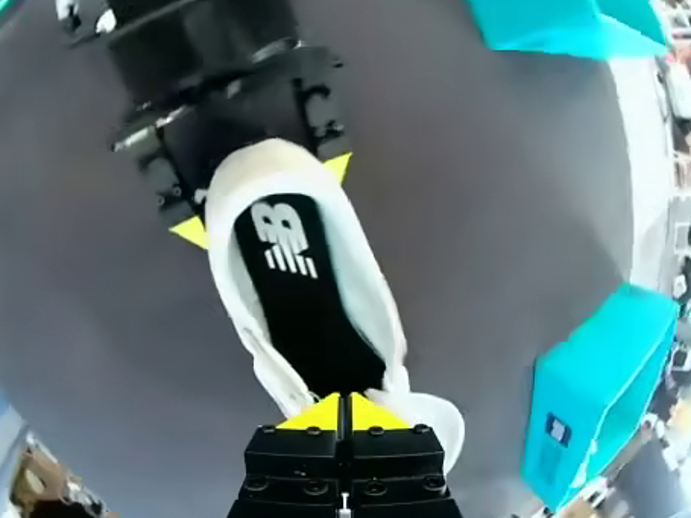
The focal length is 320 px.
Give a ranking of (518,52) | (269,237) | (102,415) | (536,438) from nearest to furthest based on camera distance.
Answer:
(269,237)
(102,415)
(518,52)
(536,438)

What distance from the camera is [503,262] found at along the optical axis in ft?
1.05

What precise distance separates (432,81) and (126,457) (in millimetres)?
494

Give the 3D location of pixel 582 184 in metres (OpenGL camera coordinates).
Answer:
(0.322, 0.107, -0.341)

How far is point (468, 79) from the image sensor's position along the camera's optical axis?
10.26 inches

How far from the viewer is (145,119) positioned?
13.6 cm

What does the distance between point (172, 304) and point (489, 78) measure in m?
0.36

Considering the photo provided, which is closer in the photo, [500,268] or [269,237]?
[269,237]

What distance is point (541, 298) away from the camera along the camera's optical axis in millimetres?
358

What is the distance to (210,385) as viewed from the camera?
25.2 centimetres

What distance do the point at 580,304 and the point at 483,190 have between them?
0.941 feet

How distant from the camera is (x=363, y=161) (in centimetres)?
25.0

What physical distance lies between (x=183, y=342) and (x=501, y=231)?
1.070 feet

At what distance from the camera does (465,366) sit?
341mm

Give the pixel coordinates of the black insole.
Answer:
(295, 284)

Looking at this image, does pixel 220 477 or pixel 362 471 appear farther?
pixel 220 477

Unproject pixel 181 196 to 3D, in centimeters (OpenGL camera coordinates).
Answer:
(-9.5, 3.7, -16.7)

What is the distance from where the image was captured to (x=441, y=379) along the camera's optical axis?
333 mm
